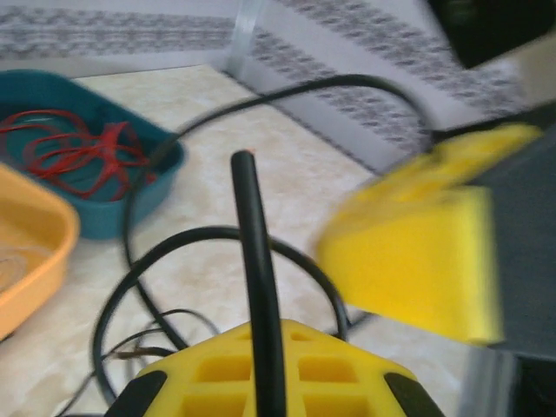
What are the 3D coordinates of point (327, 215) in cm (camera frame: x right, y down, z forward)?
(8.2, 0.5, 51.5)

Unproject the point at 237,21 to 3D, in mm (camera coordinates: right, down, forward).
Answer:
(-78, -429, 766)

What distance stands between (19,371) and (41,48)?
0.461 meters

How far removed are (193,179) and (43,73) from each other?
0.224 m

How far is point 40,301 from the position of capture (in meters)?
0.270

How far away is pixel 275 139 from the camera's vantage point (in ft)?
2.083

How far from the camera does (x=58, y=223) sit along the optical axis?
0.295m

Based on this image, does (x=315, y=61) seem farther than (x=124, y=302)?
Yes

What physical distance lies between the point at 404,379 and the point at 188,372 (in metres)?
0.040

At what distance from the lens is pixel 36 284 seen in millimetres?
244

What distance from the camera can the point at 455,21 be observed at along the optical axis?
10.9cm

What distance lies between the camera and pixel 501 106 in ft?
1.872

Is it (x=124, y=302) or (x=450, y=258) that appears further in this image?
(x=124, y=302)

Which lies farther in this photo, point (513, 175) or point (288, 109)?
point (288, 109)

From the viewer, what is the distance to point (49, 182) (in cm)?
38.0

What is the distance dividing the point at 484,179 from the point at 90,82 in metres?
0.641

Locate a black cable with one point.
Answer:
[254,235]

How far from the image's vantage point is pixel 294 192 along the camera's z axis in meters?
0.530
